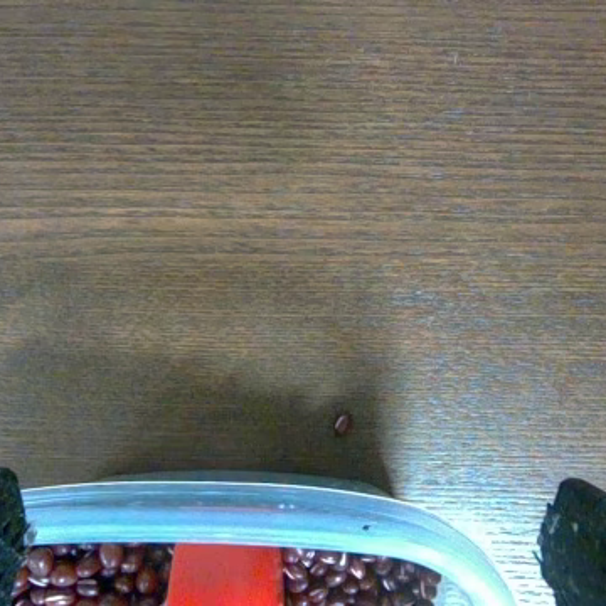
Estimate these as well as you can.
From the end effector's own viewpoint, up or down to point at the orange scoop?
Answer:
Down.
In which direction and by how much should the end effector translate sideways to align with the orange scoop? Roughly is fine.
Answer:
Left by 19 millimetres.
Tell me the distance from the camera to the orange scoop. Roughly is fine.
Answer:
Approx. 148 millimetres.
